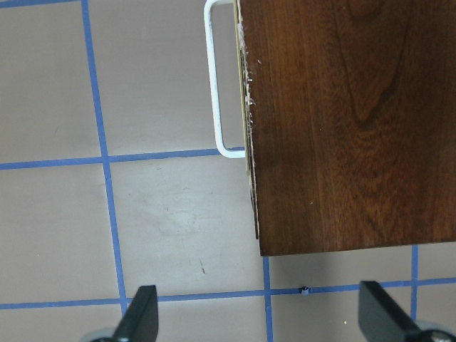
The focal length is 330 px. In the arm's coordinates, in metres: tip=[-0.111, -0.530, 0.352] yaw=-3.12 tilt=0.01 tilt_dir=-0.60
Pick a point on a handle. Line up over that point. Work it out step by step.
Handle: pixel (225, 152)
Where the gripper would land: (242, 184)
Offset right in the picture ≈ -0.020 m
Offset up in the picture ≈ 0.057 m
Picture right, in the arm's axes = (cos(yaw), sin(yaw)) = (cos(-3.12), sin(-3.12)) = (-1.000, -0.022)
Picture up, in the arm's axes = (-sin(yaw), cos(yaw)) = (0.022, -1.000)
Move = offset right × picture right + offset up × picture up = -0.020 × (-1.000, -0.022) + 0.057 × (0.022, -1.000) = (0.021, -0.057) m
Target = tip + move = (-0.111, -0.530) + (0.021, -0.057) = (-0.090, -0.587) m
Length of the move = √(0.021² + (-0.057)²) = 0.061 m
Already lined up (within 0.02 m)? 0.061 ≥ 0.02, so no
